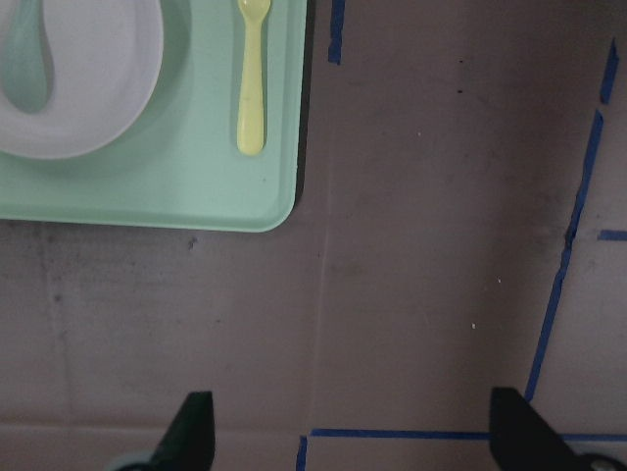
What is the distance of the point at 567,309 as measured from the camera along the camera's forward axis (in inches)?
18.04

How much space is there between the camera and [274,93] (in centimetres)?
37.9

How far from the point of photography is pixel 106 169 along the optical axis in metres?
0.39

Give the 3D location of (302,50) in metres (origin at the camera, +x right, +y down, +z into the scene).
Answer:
(-0.011, -0.149, 0.368)

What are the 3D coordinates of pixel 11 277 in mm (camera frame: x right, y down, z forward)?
(-280, 38, 418)

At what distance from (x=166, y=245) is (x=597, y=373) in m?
0.46

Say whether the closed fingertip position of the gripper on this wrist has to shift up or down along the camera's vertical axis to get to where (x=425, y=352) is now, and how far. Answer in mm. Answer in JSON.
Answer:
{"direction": "down", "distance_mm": 62}

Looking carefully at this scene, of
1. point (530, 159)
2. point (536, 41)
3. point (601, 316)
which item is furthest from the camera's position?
point (601, 316)

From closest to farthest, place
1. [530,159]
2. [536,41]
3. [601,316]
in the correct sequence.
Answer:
[536,41], [530,159], [601,316]

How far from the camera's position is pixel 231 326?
17.50 inches

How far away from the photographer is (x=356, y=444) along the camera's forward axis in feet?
1.63

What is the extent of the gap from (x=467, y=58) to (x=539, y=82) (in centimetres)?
6.7

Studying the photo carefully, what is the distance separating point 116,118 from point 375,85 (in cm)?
21.7

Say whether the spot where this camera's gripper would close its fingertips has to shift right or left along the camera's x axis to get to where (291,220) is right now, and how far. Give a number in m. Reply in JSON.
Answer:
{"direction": "left", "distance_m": 0.034}

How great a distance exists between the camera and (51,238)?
0.41m

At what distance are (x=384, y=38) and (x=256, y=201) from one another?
6.83 inches

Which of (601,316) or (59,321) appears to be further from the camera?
(601,316)

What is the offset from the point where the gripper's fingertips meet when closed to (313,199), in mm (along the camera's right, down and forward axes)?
(-14, -90, 250)

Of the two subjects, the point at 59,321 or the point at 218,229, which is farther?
the point at 59,321

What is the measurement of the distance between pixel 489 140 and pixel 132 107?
30.5 centimetres

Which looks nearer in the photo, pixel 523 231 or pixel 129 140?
pixel 129 140

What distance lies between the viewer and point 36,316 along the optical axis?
431 mm

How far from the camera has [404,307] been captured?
0.45 m

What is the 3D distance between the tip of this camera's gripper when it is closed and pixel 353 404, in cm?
34.3

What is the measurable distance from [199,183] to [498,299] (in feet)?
1.01

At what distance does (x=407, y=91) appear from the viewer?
38.5 cm

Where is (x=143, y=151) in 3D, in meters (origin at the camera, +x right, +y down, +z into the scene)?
(-0.146, -0.071, 0.388)
